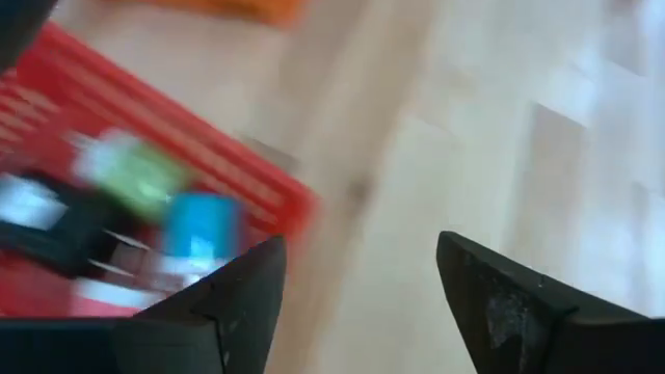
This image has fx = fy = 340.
Is the red basket seen at (239, 170) at a distance of less than 3cm from the tips of the gripper fingers? No
